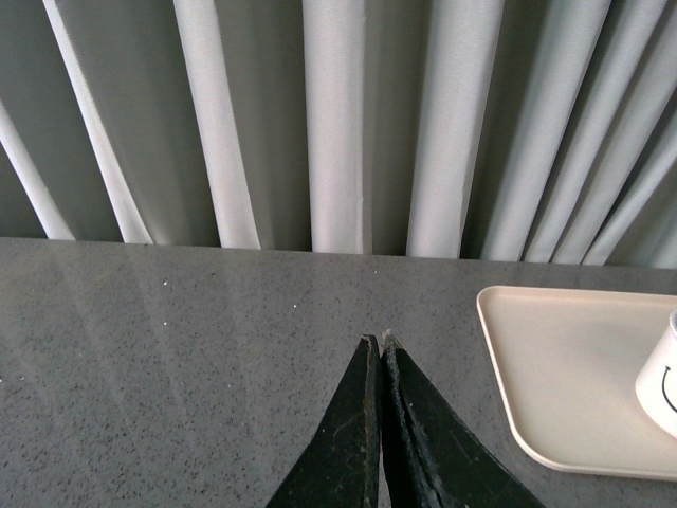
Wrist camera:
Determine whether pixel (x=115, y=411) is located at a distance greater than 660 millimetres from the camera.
no

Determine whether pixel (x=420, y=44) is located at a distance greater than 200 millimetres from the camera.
yes

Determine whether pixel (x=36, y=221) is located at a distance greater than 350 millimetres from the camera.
yes

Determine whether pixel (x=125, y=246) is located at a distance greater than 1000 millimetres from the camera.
no

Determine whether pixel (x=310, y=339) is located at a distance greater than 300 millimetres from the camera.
yes

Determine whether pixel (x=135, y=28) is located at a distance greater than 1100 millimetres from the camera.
no

